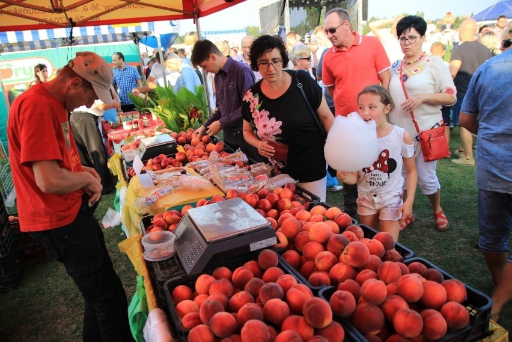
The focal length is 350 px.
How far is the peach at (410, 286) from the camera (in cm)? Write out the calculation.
Edges: (410, 274), (410, 302)
True span: about 9.3 cm
Apparent span = 302 - 274 = 28 px
Depth = focal length * true span / apparent span = 350 * 9.3 / 28 = 116.3 cm
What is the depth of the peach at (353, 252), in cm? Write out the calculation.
Edges: (363, 242), (350, 266)
True span: about 9.8 cm
Apparent span = sqrt((363 - 350)^2 + (266 - 242)^2) = 27 px
Depth = focal length * true span / apparent span = 350 * 9.8 / 27 = 127.0 cm
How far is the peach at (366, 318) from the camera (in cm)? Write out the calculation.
Edges: (352, 318), (384, 318)
True span: about 10.1 cm
Apparent span = 384 - 352 = 32 px
Depth = focal length * true span / apparent span = 350 * 10.1 / 32 = 110.5 cm
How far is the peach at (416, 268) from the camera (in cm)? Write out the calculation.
Edges: (407, 265), (427, 269)
True span: about 7.4 cm
Apparent span = sqrt((427 - 407)^2 + (269 - 265)^2) = 20 px
Depth = focal length * true span / apparent span = 350 * 7.4 / 20 = 129.5 cm
